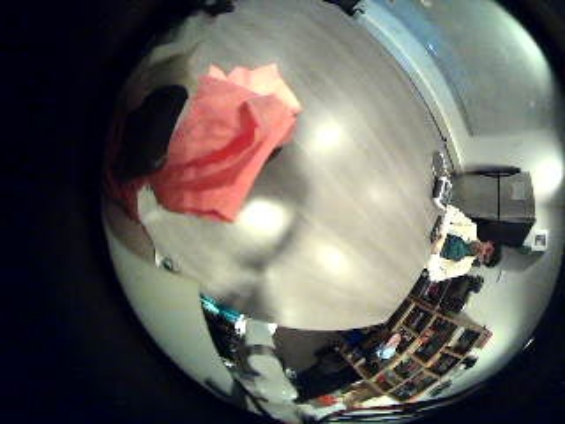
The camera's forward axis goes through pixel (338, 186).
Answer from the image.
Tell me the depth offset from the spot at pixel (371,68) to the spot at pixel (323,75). -9.9 cm.
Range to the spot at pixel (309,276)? 30.0 cm.
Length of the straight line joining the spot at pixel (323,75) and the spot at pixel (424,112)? 61.3 cm.
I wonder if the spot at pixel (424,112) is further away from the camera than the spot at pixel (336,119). Yes.
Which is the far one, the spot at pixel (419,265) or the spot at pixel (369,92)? The spot at pixel (419,265).
